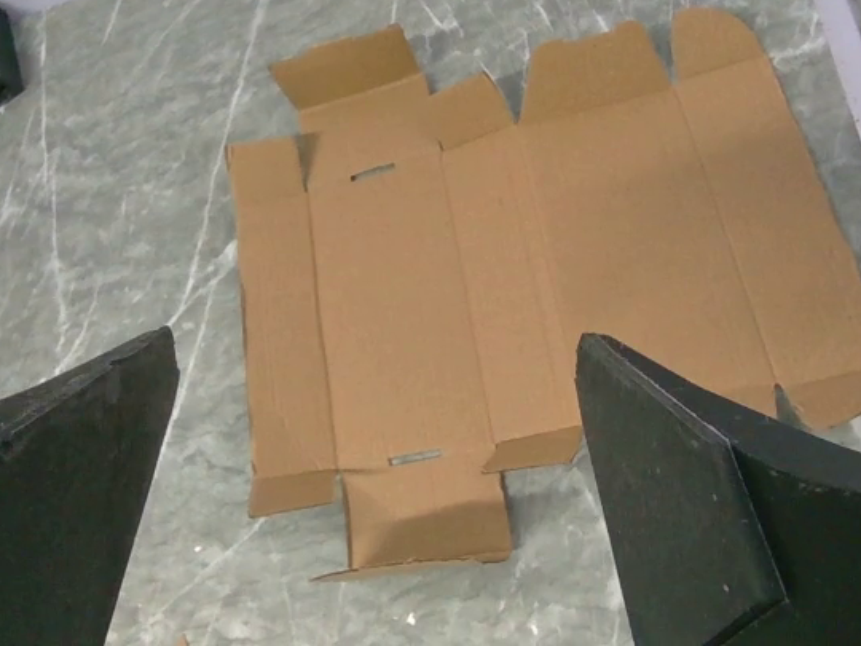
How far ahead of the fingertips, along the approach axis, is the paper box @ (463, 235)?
about 19.1 centimeters
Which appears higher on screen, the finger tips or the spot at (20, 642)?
the finger tips
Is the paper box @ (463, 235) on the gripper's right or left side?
right
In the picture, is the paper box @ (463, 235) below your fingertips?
no
